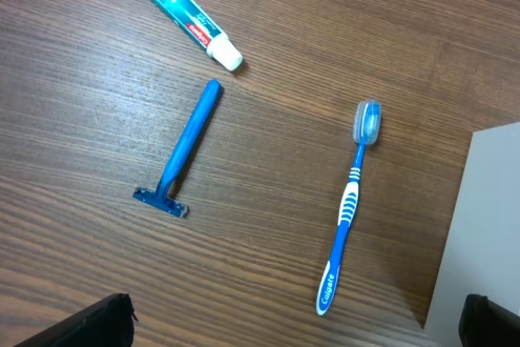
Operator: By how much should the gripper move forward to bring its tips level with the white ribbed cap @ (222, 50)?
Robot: about 8.5 inches
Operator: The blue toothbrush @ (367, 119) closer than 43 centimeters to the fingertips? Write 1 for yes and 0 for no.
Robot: 1
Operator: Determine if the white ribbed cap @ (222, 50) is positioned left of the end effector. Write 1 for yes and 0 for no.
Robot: 1
